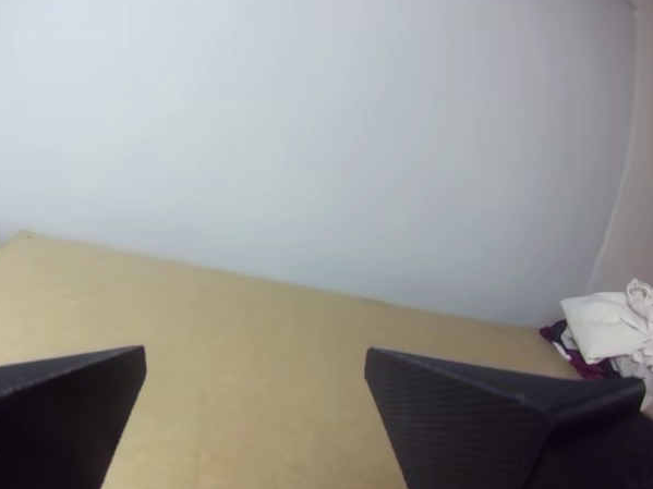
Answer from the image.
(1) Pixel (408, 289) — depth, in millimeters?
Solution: 818 millimeters
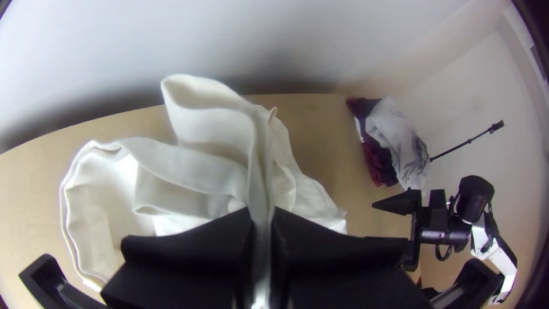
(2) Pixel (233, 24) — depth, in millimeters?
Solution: 319 millimeters
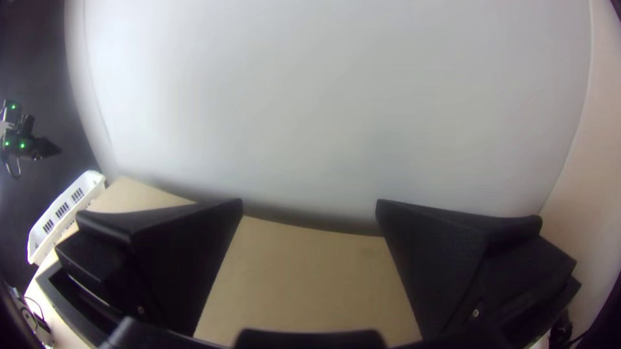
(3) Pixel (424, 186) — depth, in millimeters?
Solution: 473 millimeters
